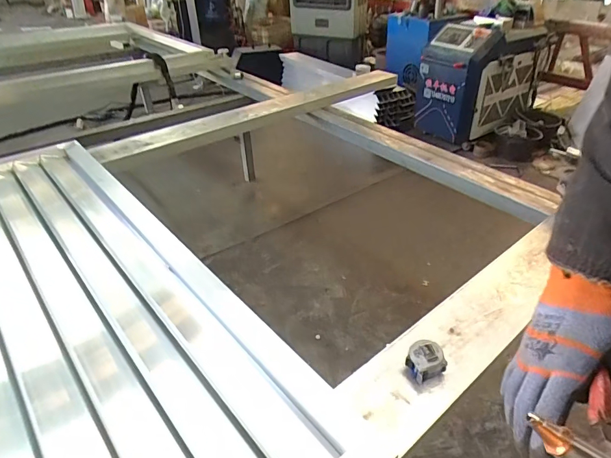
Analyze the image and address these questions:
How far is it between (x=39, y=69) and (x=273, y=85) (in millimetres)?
1291

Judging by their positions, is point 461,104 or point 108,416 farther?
point 461,104

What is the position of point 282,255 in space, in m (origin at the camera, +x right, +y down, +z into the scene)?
(-0.099, 0.119, 1.875)

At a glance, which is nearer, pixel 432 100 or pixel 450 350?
pixel 450 350

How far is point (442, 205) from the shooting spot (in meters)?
2.063

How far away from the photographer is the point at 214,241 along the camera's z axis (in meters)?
1.957

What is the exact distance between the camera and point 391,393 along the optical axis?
67.3 cm

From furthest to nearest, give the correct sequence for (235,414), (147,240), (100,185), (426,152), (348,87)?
(348,87)
(426,152)
(100,185)
(147,240)
(235,414)

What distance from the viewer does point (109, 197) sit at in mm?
1140

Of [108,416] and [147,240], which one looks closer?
[108,416]

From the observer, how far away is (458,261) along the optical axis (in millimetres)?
1880

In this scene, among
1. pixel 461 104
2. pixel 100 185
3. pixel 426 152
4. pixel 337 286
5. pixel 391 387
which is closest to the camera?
pixel 391 387

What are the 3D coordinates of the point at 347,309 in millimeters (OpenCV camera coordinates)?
(174, 330, 1682)

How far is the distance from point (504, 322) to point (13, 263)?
40.92 inches

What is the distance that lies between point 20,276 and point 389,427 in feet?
2.698

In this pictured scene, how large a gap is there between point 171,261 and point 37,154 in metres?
0.696

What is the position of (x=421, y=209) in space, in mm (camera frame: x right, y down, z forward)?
(584, -99, 2034)

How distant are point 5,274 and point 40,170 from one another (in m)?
0.453

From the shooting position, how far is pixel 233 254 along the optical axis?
6.172 ft

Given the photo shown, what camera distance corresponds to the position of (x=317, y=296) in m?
1.740

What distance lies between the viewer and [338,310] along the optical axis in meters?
1.676

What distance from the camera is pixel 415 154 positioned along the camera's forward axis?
151.3cm

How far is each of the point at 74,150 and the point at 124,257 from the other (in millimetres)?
575
